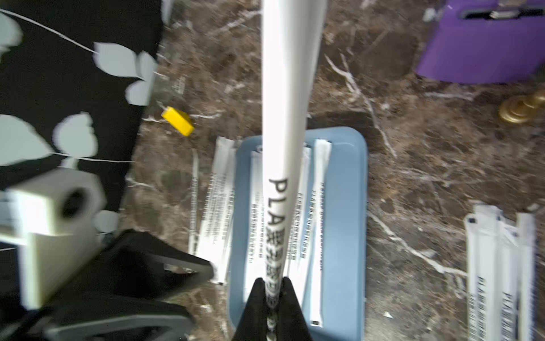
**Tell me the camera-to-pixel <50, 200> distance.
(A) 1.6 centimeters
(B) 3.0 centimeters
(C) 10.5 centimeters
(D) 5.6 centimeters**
C

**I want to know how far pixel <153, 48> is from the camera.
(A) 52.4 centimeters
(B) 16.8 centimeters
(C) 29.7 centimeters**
A

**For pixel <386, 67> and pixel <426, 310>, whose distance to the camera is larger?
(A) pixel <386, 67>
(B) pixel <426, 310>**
A

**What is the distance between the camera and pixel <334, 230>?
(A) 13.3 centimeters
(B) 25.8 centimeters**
B

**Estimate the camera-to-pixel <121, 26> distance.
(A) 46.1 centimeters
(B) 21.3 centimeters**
A

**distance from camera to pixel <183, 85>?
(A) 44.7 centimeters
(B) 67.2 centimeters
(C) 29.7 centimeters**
A

